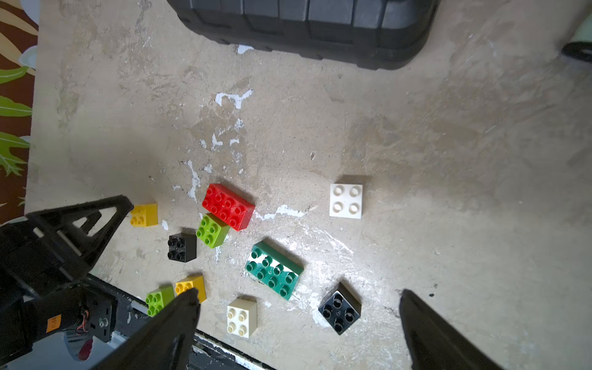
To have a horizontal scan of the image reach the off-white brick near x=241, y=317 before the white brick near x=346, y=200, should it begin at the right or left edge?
left

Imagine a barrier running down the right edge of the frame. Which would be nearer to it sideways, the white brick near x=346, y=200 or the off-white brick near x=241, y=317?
the white brick

